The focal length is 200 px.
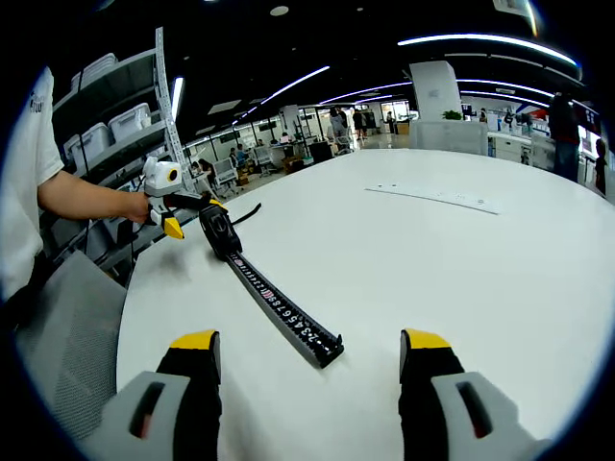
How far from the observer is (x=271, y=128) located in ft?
16.683

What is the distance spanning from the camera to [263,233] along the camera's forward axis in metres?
0.364

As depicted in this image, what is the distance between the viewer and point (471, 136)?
0.606 metres

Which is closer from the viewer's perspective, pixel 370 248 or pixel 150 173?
pixel 370 248

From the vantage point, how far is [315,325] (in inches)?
6.07

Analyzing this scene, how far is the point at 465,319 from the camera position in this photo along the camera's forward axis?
0.125 meters

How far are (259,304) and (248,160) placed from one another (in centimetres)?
548.5

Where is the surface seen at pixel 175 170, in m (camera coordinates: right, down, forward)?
(-0.267, -0.132, 0.322)

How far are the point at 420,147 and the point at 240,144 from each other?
5371 millimetres

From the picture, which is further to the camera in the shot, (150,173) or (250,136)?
(250,136)

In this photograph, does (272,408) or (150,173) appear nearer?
(272,408)

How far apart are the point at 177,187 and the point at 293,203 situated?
0.270 metres

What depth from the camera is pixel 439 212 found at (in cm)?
28.2

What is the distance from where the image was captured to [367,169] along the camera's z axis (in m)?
0.604

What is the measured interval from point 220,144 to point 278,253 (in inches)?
234.19

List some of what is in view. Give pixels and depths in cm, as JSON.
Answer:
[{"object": "case", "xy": [219, 231], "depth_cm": 29.3}]

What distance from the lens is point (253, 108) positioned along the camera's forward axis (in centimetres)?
478.5

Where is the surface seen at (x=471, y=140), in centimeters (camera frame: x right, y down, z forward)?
(71.0, -42.8, 61.1)
